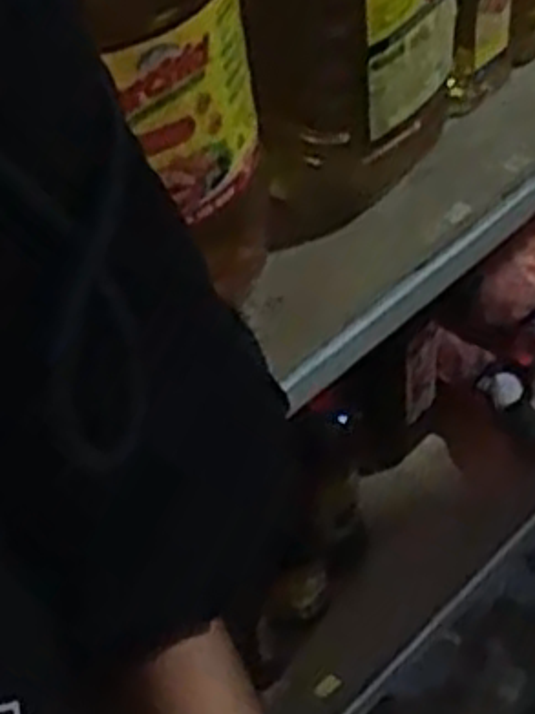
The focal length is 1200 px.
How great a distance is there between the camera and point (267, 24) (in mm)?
715

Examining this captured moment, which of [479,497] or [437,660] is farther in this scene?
[437,660]

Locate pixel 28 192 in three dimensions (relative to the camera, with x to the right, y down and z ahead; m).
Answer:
(-0.051, -0.035, 0.254)

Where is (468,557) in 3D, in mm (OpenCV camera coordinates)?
(196, 195, 1170)

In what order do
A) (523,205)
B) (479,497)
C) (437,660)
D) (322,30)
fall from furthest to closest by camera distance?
1. (437,660)
2. (479,497)
3. (523,205)
4. (322,30)

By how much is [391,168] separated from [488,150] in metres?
0.129

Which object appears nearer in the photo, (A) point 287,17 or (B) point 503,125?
(A) point 287,17

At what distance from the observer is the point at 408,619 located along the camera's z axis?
47.65 inches

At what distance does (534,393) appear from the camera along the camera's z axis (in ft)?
3.791

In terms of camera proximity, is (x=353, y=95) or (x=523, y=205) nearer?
(x=353, y=95)

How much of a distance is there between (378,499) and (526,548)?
0.404m

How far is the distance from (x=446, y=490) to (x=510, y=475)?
0.063 metres

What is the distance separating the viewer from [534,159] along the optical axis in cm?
81.5

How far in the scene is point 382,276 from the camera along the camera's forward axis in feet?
2.507

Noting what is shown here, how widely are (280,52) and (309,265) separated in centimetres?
14.0

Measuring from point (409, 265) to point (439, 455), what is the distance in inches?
17.25

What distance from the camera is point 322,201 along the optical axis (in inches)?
30.82

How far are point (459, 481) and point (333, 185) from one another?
48.1 centimetres

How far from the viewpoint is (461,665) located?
1452 millimetres

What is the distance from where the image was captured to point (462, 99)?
867 millimetres

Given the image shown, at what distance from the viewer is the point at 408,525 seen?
3.913 ft

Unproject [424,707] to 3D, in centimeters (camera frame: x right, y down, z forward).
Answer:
(18.1, 40.2, 138.7)

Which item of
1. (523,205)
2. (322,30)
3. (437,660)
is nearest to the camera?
(322,30)
